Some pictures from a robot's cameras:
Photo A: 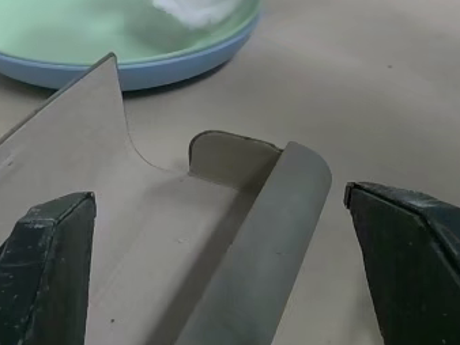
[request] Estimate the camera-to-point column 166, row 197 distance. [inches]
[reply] 8.1 inches.
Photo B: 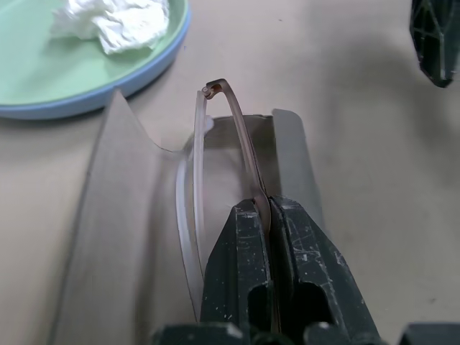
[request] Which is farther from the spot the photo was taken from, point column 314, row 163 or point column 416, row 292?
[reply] Point column 314, row 163.
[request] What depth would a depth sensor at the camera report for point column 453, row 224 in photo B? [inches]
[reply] 5.2 inches.
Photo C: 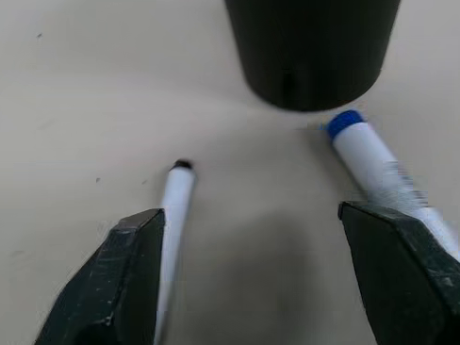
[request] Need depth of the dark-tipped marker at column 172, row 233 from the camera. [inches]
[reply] 4.9 inches.
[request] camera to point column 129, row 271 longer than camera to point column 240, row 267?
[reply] No.
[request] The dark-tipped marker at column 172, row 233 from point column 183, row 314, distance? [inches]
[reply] 1.1 inches.
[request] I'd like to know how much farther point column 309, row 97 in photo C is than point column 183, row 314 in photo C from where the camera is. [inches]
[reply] 1.4 inches.
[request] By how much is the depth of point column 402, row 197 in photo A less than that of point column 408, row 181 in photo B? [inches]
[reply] 2.1 inches.
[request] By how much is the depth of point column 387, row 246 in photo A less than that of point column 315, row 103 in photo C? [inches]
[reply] 2.2 inches.
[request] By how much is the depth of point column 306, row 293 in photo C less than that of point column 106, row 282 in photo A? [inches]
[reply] 2.4 inches.
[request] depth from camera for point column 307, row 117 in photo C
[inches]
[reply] 6.0 inches.
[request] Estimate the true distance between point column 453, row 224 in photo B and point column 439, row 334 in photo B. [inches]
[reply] 4.3 inches.
